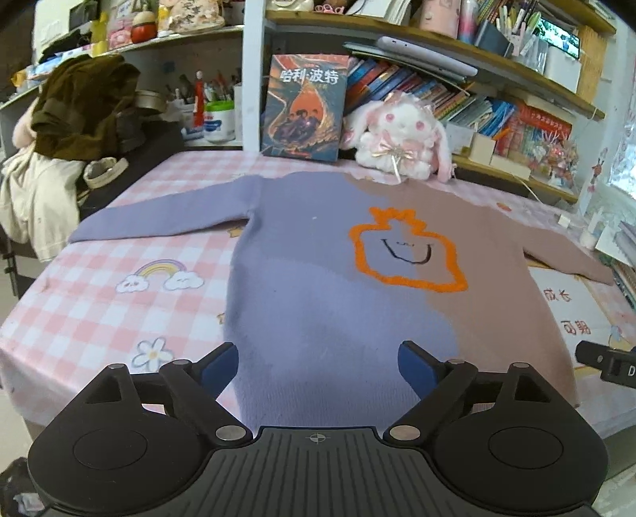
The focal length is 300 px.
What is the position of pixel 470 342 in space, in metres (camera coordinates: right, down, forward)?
(0.141, 0.064, 0.246)

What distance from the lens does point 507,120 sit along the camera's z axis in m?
0.575

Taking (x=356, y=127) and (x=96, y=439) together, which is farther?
(x=356, y=127)

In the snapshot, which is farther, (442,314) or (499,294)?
(499,294)

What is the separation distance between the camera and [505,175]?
609mm

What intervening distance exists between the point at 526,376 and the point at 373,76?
69.4 cm

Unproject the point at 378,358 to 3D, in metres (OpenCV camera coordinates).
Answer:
(0.048, 0.068, 0.231)

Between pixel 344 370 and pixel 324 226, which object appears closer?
pixel 344 370

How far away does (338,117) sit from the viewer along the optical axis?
1.711ft

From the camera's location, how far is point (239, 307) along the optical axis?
0.858 ft

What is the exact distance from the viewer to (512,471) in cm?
4.0

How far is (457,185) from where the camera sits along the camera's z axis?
1.910 ft

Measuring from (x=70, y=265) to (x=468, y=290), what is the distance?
49.4cm

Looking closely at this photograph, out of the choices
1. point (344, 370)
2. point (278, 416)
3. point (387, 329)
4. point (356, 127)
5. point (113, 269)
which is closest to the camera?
point (278, 416)

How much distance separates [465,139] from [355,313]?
0.603 m

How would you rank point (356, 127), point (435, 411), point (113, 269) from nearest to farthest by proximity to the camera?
1. point (435, 411)
2. point (113, 269)
3. point (356, 127)

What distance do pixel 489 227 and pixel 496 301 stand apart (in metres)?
0.184

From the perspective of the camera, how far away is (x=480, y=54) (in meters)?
0.436

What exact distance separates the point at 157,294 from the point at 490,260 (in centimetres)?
40.7

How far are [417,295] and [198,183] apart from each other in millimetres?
404

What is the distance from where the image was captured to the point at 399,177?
1.764 ft

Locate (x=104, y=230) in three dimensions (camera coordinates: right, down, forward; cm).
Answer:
(-30.8, -6.3, 34.3)

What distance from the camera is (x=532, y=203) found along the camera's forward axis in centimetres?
59.1
